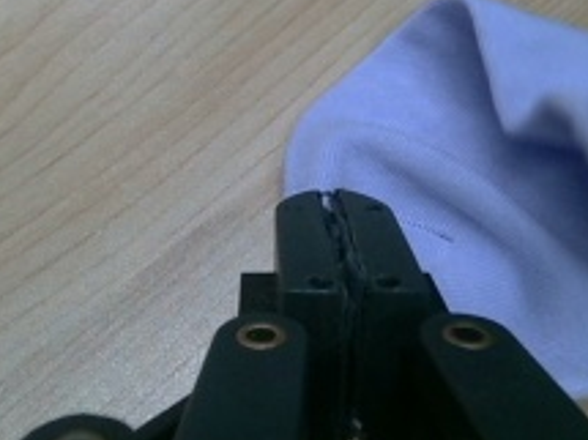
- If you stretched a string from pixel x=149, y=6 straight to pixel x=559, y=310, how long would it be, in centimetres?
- 11.1 centimetres
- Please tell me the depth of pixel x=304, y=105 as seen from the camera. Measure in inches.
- 5.2 inches
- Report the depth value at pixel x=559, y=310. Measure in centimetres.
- 9.9 centimetres
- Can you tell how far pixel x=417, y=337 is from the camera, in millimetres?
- 72 millimetres
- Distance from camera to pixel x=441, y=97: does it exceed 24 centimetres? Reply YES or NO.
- NO
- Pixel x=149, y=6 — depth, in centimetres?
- 14.1 centimetres
